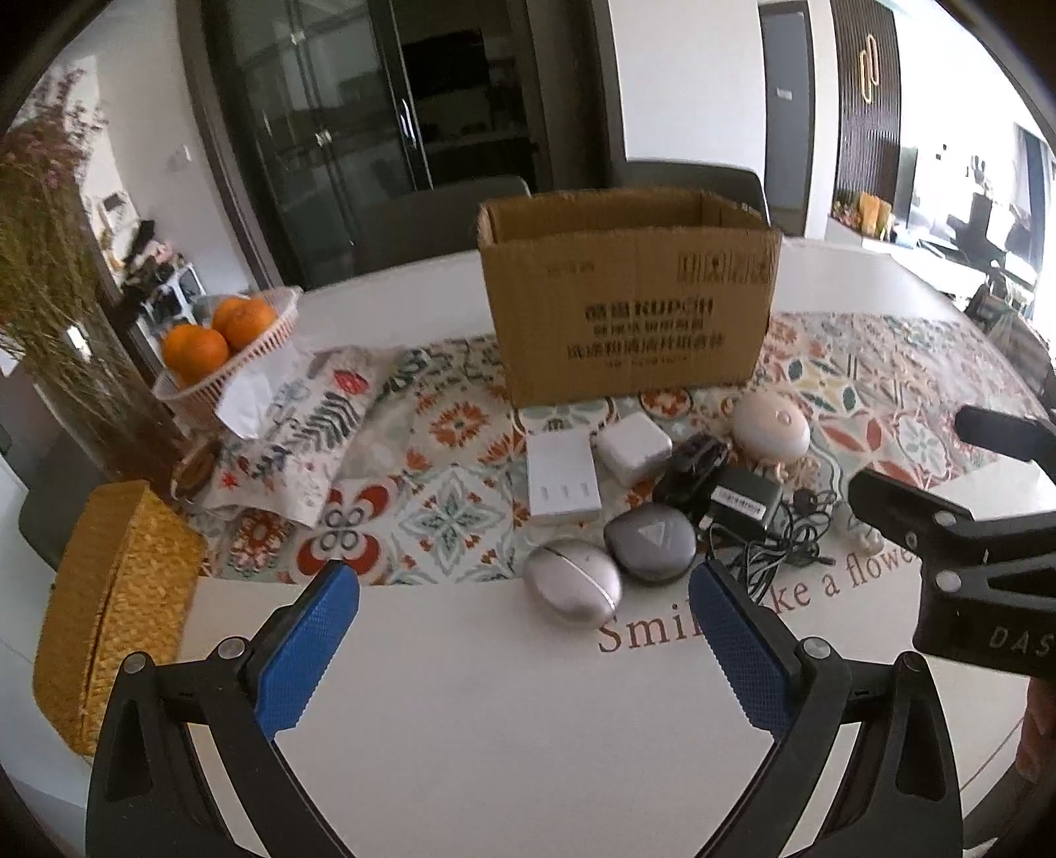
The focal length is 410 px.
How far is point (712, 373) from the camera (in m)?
0.327
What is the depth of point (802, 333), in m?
0.385
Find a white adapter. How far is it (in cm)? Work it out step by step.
Location: (562, 480)
Edge pixels: (528, 480), (595, 473)
Span in the image = √((595 - 528)² + (480 - 473)²) = 67 px
Real span ≈ 4.7 cm
Depth = focal length × real span / span in the image = 410 × 4.7 / 67 = 28.8 cm
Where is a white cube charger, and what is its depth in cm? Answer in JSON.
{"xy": [632, 448], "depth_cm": 27.4}
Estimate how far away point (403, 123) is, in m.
1.063
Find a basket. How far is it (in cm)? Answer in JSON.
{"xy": [192, 403], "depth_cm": 37.3}
